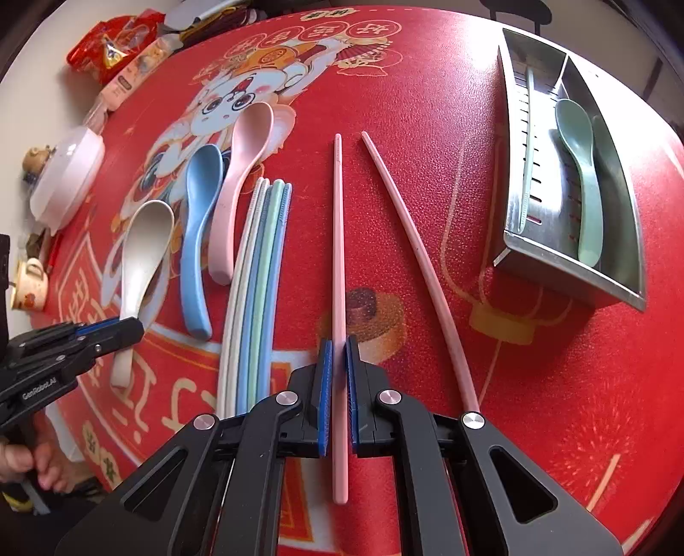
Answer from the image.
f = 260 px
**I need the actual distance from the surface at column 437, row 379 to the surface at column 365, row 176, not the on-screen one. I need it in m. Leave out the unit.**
0.123

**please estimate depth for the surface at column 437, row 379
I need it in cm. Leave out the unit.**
11.6

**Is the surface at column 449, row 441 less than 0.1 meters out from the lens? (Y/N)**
Y.

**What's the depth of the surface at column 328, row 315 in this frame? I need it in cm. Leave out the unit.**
13.7

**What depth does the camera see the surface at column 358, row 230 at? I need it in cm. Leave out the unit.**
14.5

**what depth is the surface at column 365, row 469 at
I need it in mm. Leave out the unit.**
111

